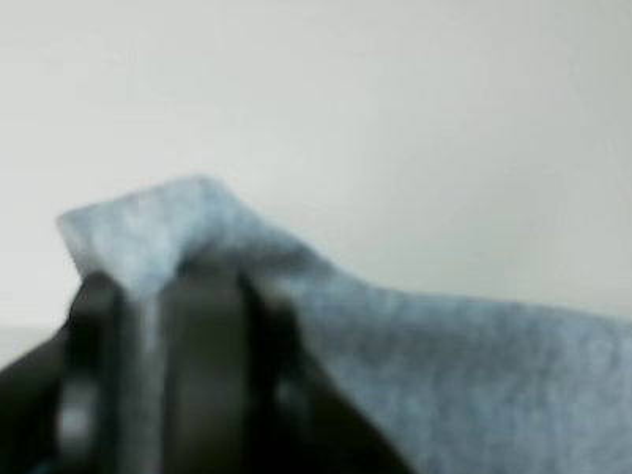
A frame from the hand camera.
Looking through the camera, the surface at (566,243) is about 0.251 meters away.
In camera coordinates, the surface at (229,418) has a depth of 0.094 meters.
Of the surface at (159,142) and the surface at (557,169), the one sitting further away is the surface at (557,169).
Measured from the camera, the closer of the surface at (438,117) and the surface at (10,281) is the surface at (10,281).
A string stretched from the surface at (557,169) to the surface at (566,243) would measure 0.021 meters.
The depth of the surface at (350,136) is 0.226 meters.
